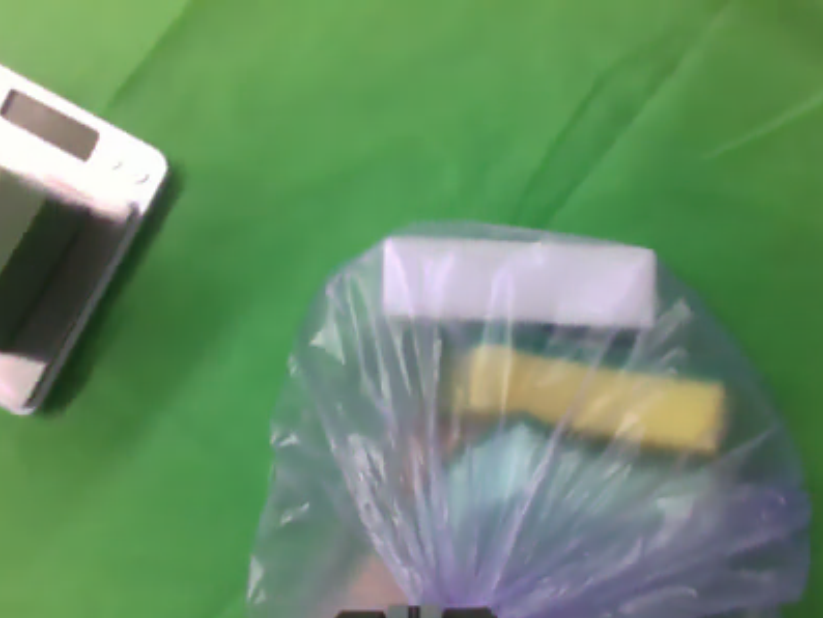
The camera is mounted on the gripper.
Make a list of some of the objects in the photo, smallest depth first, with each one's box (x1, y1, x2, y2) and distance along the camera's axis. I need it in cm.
- yellow rectangular block: [452, 346, 726, 454]; 32.1 cm
- white rectangular block: [381, 236, 657, 328]; 33.0 cm

